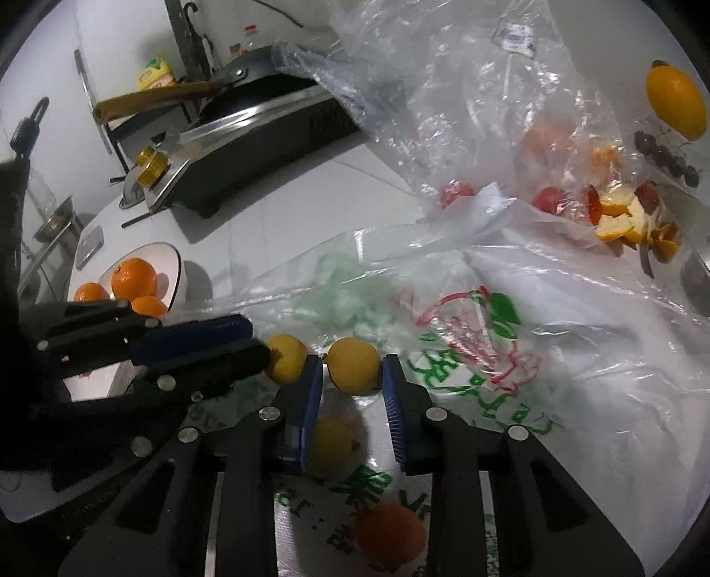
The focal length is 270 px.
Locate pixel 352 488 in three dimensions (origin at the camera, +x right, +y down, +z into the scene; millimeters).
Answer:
(1, 87, 98)

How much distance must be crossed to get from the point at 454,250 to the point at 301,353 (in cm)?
8.4

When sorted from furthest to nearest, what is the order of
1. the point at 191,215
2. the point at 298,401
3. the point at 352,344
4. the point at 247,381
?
the point at 191,215 > the point at 247,381 > the point at 352,344 > the point at 298,401

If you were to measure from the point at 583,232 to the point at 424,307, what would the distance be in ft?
0.263

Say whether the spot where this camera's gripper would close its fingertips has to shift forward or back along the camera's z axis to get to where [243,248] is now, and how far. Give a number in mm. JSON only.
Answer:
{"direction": "forward", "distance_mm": 92}

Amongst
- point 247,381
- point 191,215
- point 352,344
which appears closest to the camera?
point 352,344

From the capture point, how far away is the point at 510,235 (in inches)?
3.92

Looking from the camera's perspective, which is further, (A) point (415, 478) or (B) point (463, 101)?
(B) point (463, 101)

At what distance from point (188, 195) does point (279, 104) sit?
0.142m

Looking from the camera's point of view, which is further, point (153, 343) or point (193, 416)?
point (193, 416)

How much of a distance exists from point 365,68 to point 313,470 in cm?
36.1

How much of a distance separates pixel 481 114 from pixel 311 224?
159 millimetres

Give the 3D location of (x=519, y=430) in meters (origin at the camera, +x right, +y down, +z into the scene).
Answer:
(0.051, 0.042, 0.063)

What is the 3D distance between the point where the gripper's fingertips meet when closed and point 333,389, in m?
0.016

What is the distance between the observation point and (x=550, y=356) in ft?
0.281

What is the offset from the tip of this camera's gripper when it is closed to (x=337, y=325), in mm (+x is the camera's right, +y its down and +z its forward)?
(-8, -18, 14)

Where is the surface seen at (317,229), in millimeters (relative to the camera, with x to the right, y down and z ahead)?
(-27, -50, 218)

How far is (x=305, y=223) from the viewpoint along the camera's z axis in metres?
0.226

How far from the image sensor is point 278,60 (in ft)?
0.901

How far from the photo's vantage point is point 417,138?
199mm

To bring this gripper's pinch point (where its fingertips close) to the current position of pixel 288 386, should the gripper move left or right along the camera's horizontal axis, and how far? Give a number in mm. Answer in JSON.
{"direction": "left", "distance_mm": 24}

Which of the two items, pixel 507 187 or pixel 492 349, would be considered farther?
pixel 507 187

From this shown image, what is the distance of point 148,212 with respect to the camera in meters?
0.347

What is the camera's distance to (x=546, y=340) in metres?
0.086

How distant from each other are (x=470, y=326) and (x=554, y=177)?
0.438ft

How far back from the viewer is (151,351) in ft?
0.303

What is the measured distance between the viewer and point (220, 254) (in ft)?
0.734
